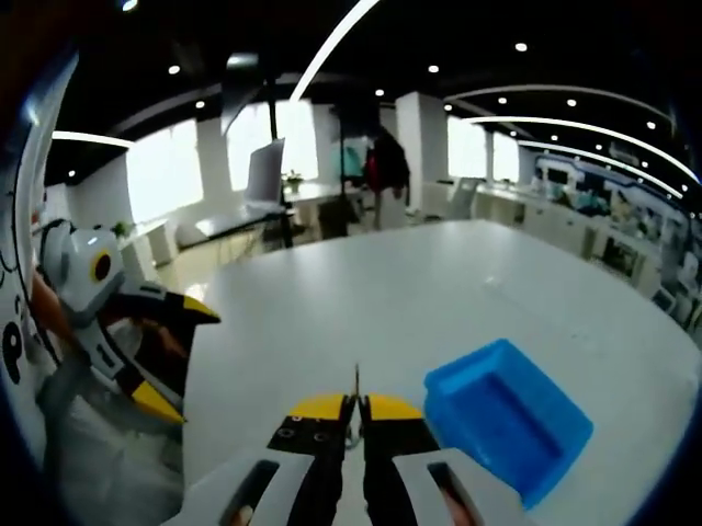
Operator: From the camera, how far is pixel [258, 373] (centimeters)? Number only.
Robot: 27.4
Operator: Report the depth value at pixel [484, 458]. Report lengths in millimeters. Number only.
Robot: 120
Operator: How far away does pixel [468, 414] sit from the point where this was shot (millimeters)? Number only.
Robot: 197
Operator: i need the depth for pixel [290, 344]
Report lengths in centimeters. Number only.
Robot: 32.4
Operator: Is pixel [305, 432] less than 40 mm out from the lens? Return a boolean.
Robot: False
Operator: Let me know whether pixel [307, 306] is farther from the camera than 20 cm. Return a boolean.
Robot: True
